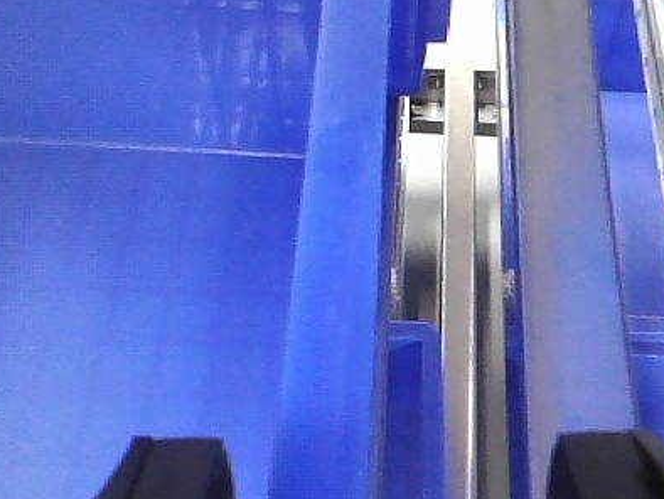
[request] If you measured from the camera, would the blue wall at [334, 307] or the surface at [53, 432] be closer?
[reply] The blue wall at [334, 307]
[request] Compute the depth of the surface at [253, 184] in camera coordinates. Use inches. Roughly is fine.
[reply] About 14 in
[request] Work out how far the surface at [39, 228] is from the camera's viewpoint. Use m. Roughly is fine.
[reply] About 0.35 m
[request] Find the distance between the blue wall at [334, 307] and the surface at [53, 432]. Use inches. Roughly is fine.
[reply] About 7 in
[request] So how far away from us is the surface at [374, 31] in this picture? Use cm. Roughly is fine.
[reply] About 19 cm
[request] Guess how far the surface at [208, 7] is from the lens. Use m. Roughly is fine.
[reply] About 0.29 m
